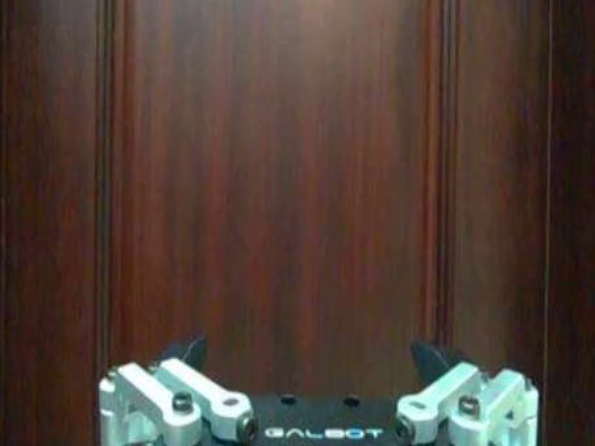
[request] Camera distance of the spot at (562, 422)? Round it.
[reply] 0.50 metres.
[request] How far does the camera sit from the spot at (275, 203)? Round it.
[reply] 0.54 metres.
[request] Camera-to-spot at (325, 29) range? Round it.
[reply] 0.54 metres.
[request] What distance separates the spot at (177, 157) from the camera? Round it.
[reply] 0.54 metres.
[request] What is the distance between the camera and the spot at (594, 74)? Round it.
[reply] 0.46 metres.
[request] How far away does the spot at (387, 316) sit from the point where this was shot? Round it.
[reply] 0.55 metres.
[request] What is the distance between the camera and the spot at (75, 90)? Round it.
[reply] 0.53 metres.
